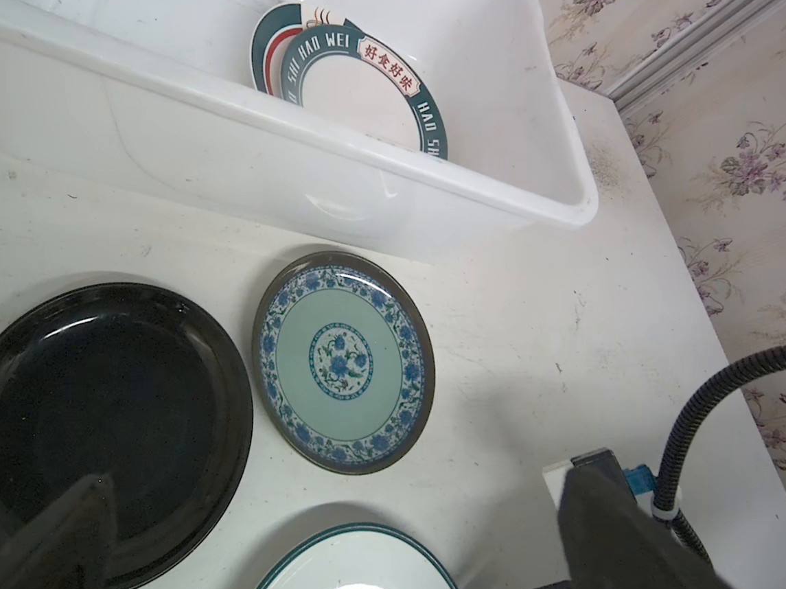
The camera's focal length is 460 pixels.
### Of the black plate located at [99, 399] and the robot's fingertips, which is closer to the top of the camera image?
The black plate located at [99, 399] is closer to the top edge than the robot's fingertips.

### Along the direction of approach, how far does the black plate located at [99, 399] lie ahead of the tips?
Around 0.129 m to go.

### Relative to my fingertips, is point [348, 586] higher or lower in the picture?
In the picture, point [348, 586] appears lower than the fingertips.

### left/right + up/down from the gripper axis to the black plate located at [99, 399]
It's 0.136 m to the left and 0.105 m down.

